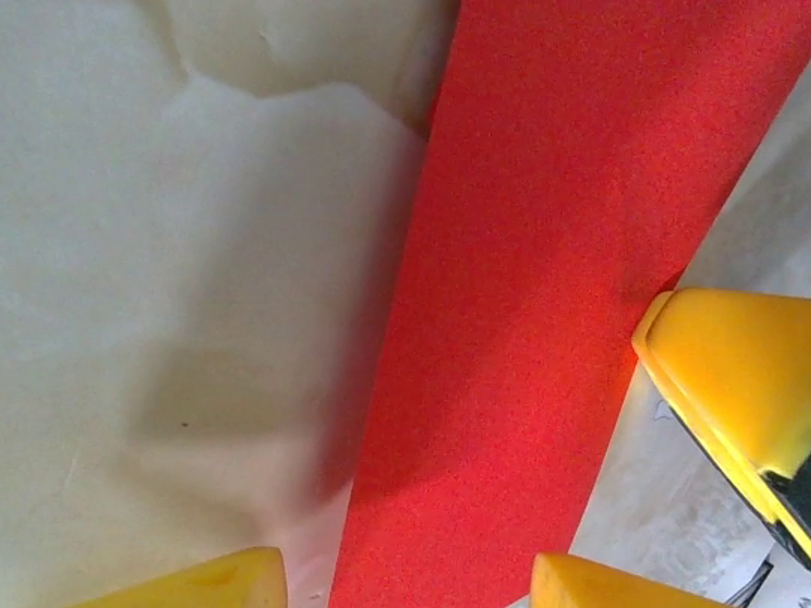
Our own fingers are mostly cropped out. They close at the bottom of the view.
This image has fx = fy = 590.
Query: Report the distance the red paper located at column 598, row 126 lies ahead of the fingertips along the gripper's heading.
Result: Around 3.6 cm forward.
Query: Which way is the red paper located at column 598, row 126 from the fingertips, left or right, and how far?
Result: Close to 3.1 cm right.
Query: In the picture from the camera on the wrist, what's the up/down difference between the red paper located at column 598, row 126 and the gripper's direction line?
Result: Move 6.5 cm up.
